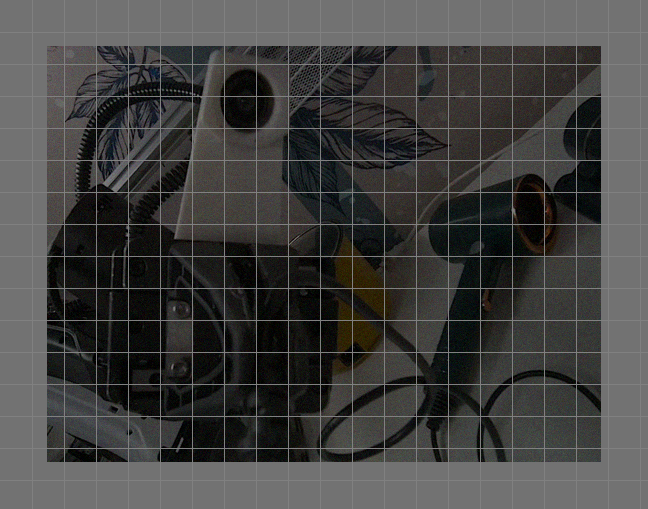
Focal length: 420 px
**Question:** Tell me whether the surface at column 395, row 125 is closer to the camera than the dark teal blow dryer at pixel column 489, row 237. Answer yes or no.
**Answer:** no

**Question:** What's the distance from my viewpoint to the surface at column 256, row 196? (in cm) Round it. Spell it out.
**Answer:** nineteen centimetres

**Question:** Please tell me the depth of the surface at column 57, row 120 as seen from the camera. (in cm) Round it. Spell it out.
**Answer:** fifty-eight centimetres

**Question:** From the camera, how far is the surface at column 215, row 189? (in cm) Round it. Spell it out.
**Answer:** nineteen centimetres

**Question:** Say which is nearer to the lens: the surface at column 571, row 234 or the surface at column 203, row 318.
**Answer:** the surface at column 203, row 318

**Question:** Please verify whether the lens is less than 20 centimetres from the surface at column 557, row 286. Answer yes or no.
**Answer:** no

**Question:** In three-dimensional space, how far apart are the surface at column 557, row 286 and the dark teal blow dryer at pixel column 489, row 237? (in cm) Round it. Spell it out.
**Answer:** seven centimetres

